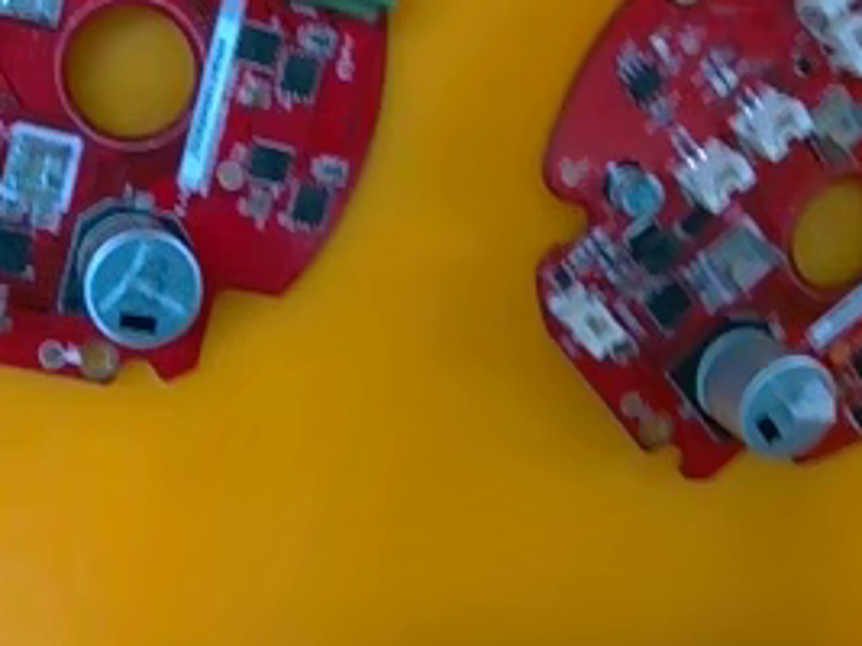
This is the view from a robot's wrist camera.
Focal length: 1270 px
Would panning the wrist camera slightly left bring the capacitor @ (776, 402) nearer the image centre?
No

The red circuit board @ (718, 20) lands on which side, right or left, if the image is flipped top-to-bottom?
Right

